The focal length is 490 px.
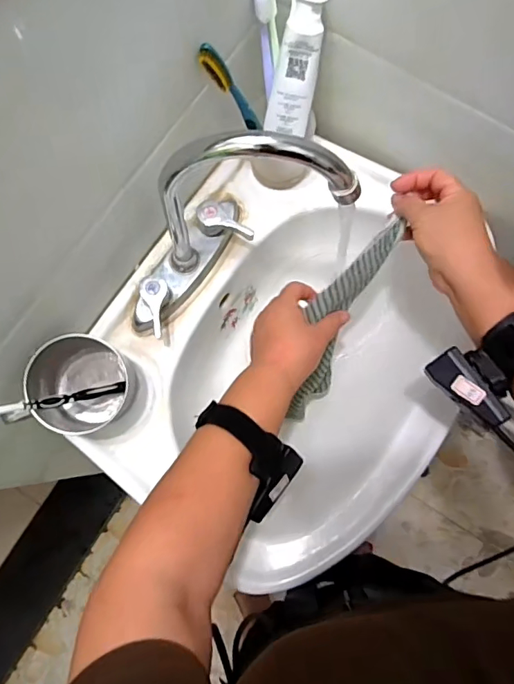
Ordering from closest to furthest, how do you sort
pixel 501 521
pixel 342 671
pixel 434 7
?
pixel 342 671, pixel 434 7, pixel 501 521

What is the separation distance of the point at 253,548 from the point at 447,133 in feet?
1.548

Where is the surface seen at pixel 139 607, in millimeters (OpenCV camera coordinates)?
(-68, 153, 282)

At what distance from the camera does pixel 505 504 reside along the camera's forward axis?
1249 mm

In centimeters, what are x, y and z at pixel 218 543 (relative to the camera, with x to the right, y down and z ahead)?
(-2.6, 13.6, 33.0)

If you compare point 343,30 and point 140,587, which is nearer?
point 140,587

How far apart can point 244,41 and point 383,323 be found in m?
0.353

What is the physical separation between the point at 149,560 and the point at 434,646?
16.6cm

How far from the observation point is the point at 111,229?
485 mm

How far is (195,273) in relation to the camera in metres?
0.544

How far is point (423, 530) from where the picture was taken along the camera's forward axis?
4.024ft

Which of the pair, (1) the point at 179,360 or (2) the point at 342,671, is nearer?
(2) the point at 342,671

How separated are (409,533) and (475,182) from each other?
97.3cm

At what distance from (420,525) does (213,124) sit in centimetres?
109.9

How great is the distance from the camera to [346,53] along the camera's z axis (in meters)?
0.490

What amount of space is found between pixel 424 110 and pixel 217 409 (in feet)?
1.217

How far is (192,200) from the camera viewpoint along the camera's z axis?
0.579 metres

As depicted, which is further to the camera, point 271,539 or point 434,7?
point 271,539

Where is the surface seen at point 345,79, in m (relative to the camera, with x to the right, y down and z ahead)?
(0.095, -0.281, 0.520)

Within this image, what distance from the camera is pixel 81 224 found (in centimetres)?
43.8

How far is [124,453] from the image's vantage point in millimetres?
524

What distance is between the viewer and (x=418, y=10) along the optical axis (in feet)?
1.390

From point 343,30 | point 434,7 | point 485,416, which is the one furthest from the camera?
point 343,30
